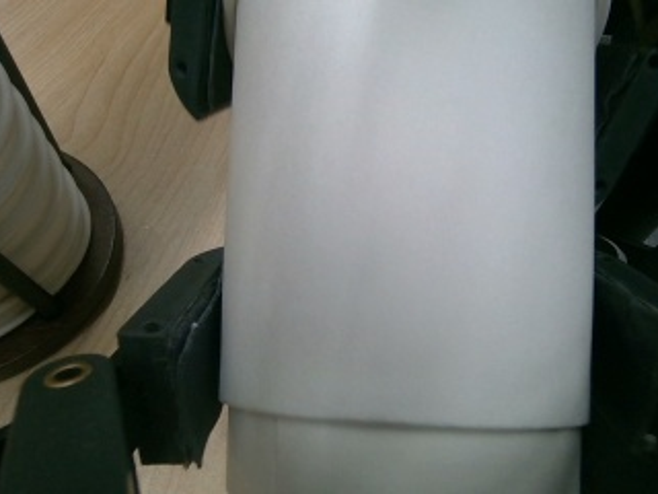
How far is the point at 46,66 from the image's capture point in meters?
0.24

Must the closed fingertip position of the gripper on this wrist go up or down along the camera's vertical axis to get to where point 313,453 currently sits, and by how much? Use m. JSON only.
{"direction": "down", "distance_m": 0.021}

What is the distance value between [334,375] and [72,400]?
34 mm

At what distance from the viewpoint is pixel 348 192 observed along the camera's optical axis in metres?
0.06

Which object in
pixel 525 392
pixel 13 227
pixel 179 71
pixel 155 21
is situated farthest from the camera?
pixel 155 21

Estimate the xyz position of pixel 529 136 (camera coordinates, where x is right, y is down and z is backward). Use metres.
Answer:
(0.029, -0.016, -0.062)

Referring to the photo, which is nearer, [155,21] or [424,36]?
[424,36]

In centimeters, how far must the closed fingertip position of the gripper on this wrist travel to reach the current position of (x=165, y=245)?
12.2

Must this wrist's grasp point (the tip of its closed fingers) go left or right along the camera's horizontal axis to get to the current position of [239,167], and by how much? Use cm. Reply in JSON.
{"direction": "left", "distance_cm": 3.0}

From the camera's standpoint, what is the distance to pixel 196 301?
76mm

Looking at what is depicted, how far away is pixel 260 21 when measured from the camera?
2.79 inches

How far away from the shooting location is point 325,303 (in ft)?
0.20

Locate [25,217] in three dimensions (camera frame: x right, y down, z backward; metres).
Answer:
(-0.092, -0.009, -0.140)

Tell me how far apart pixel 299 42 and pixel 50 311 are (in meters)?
0.14

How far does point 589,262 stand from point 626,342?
1.4 cm

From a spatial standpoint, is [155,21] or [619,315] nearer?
[619,315]

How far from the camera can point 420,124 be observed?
0.06 meters

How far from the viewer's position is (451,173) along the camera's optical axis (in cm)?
6.0

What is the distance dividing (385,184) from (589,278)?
3.6 centimetres

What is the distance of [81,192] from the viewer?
185 mm

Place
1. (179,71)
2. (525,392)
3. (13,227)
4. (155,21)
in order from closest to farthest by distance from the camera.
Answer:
(525,392) → (179,71) → (13,227) → (155,21)

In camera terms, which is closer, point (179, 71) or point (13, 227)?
point (179, 71)

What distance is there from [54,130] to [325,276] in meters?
0.21

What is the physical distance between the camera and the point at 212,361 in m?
0.08

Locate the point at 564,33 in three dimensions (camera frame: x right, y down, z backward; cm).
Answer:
(3.5, -3.2, -6.4)

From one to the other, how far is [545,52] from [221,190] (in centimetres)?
17.4

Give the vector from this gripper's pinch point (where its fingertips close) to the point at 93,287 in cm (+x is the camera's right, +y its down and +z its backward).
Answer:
(-10.5, 0.8, -6.2)
